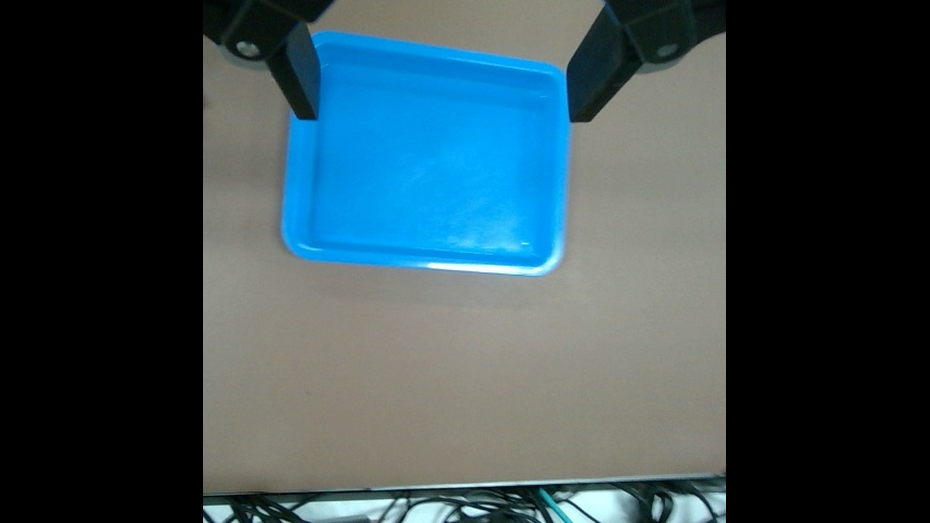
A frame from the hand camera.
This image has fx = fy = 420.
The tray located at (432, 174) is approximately 338 mm in width.
